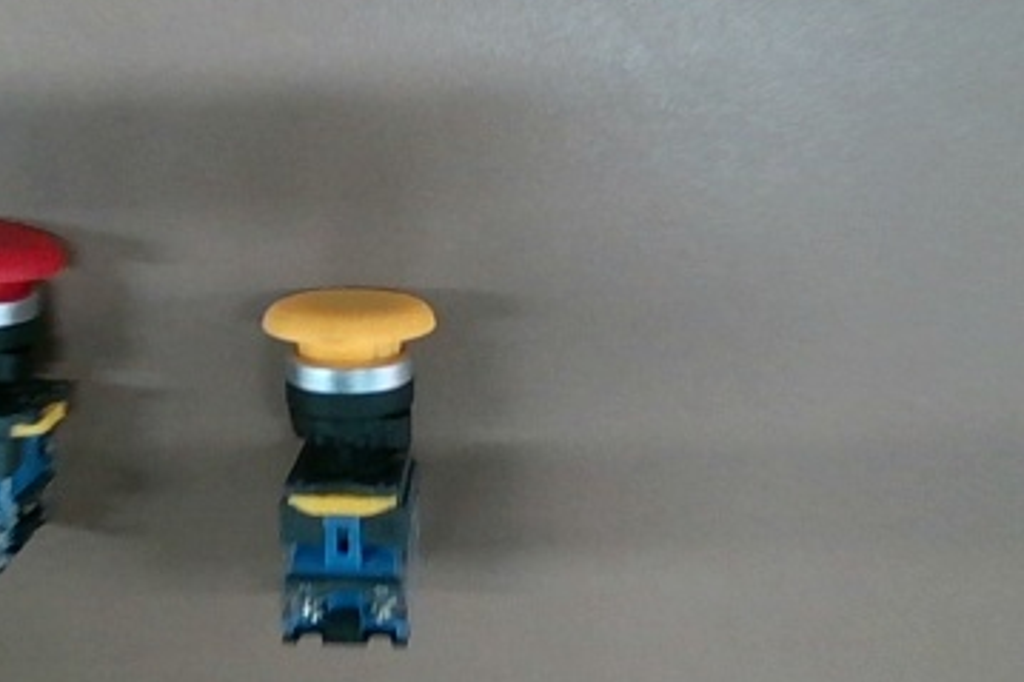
lens-to-yellow button at (335, 323) distance:
10 in
